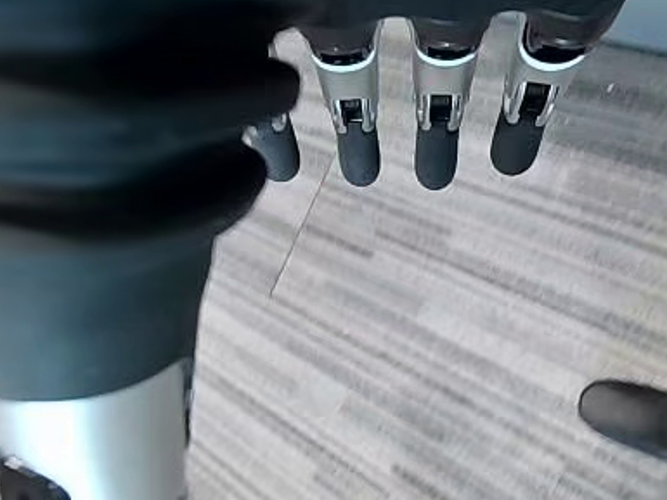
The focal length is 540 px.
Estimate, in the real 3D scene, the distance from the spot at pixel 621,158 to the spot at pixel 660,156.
1.5 in
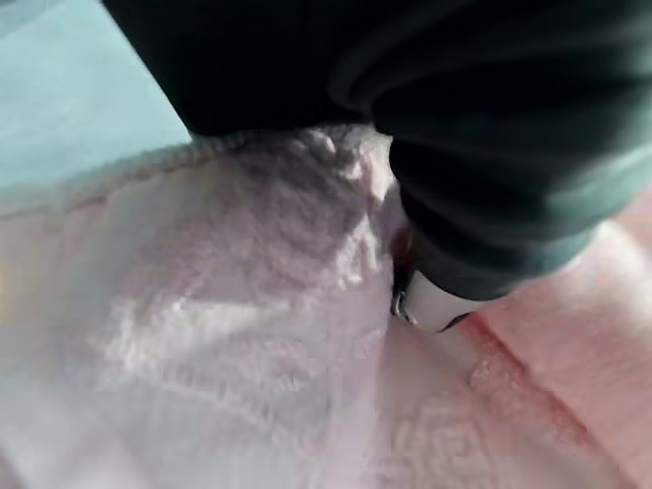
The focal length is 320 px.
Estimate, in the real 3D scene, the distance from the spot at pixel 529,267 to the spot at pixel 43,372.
7.9 in
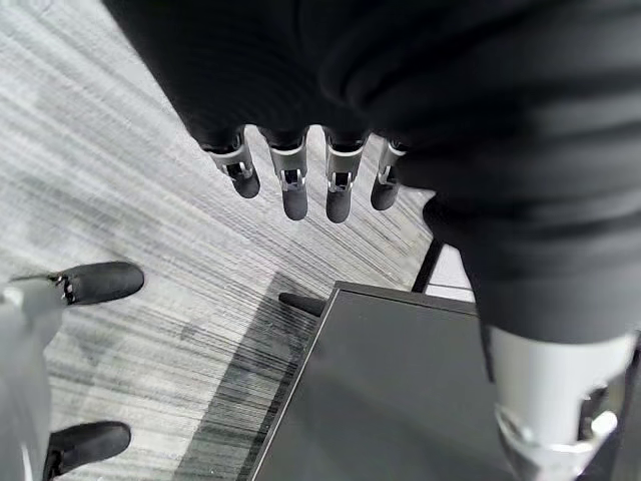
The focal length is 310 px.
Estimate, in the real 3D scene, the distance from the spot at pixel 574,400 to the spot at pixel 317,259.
27.0 in
